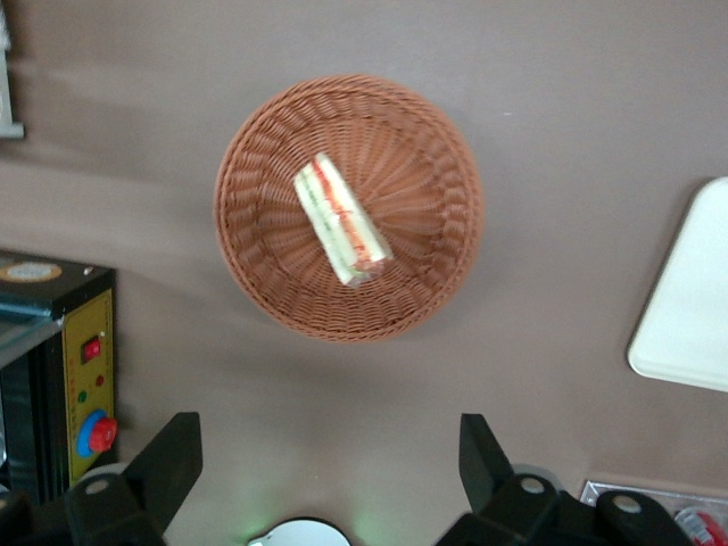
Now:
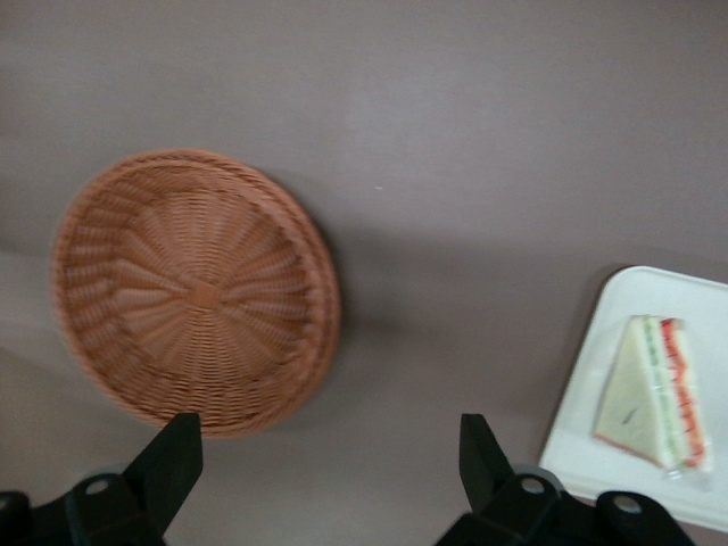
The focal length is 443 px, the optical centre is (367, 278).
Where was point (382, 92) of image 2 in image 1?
[516, 23]
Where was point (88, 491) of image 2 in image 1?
on the gripper
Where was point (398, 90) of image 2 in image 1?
[531, 21]
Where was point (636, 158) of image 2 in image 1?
out of view
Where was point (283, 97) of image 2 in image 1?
[425, 28]
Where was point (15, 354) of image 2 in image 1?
[155, 281]
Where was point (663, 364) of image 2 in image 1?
out of view
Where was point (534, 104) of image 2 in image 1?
[650, 32]
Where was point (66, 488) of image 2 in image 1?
[201, 403]
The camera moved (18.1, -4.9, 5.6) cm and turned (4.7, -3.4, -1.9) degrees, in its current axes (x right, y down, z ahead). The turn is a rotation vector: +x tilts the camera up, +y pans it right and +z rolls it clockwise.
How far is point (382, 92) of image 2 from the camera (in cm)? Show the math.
Same point in image 1: (516, 23)
Lens distortion: small
Without the rotation = (516, 23) rotated by (-4.7, 3.4, 1.9) degrees = (547, 70)
Shift in x = 547 - 382 = 165 px
Pixels from centre = 547 - 367 = 180 px
Depth = (focal length · move right - pixels from centre · move ahead) / shift = (443 · 18.1 - 180 · 5.6) / 165 = (8018.3 - 1008) / 165 = 7010.3 / 165 = 42.5 cm
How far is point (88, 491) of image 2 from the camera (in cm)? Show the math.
Same point in image 1: it moves with the camera, so can't triangulate
Depth ≈ 10.2 cm
